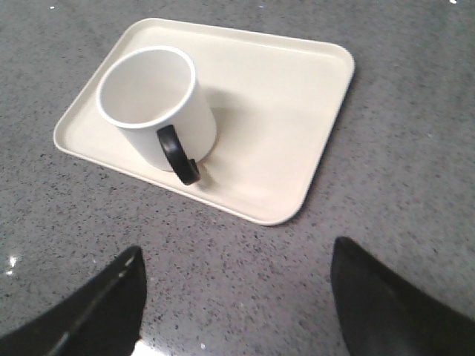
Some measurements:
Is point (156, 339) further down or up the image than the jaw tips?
Point (156, 339) is further down in the image.
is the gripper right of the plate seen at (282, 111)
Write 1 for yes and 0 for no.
0
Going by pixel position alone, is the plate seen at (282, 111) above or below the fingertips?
The plate seen at (282, 111) appears above the fingertips in the photo.
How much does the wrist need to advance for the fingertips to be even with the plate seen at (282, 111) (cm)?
Close to 28.8 centimeters.
